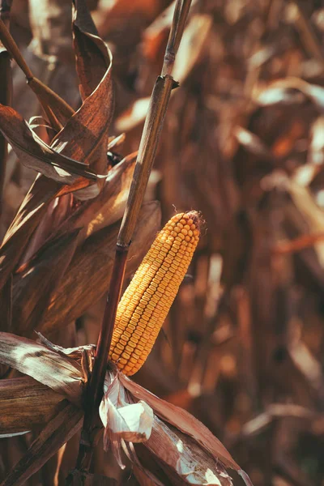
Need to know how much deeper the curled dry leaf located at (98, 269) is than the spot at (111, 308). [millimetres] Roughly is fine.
156
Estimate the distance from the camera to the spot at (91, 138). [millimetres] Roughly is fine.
897
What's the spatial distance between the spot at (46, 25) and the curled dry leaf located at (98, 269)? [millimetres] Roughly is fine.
467
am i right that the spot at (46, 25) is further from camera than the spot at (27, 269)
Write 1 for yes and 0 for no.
1
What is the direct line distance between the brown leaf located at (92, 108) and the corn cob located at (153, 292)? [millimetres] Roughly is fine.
216
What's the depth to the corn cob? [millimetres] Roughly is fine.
829
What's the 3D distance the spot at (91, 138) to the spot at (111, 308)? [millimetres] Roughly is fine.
210
